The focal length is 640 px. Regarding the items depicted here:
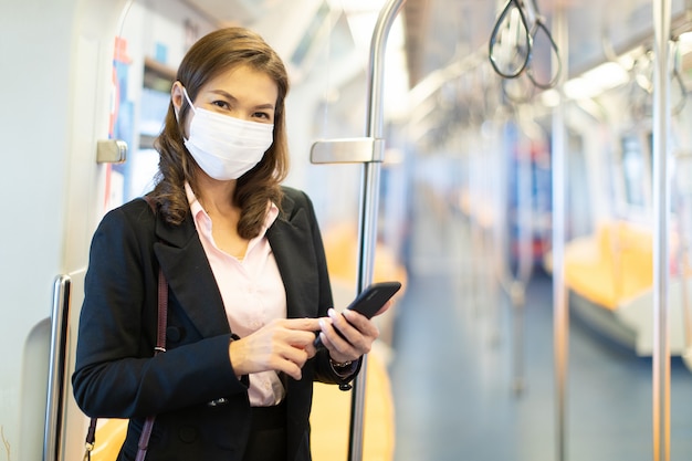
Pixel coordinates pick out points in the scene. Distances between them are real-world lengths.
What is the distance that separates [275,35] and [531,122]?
5542mm

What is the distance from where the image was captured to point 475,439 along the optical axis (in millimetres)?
3764

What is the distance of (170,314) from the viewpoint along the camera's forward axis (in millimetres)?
1187

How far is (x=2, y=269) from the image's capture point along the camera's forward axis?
5.04ft

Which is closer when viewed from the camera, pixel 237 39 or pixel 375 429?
pixel 237 39

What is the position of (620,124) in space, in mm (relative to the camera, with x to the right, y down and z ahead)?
(2333, -901, 5453)

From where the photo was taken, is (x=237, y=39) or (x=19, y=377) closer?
(x=237, y=39)

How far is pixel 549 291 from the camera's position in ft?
30.0

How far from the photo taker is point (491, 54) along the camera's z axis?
1.93 metres

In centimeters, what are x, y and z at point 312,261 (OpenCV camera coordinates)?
(-7, 7, 136)

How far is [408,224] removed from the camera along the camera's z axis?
14.1 meters

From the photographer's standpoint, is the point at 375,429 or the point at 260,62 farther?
the point at 375,429

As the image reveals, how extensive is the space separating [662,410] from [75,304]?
5.24ft

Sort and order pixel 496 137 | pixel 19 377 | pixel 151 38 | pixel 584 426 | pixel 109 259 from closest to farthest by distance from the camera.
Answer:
1. pixel 109 259
2. pixel 19 377
3. pixel 151 38
4. pixel 584 426
5. pixel 496 137

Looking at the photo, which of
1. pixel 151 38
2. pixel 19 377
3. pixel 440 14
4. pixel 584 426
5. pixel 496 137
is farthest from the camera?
pixel 496 137

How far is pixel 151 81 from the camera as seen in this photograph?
84.0 inches

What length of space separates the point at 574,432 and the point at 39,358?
10.6 feet

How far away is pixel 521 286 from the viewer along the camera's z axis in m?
4.83

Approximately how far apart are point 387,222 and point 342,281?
6.47 m

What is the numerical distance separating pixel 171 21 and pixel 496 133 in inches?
170

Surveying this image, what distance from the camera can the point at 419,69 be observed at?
9953mm

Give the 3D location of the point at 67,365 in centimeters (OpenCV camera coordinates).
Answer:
(-67, 32, 154)

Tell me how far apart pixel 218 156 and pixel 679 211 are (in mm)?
3023
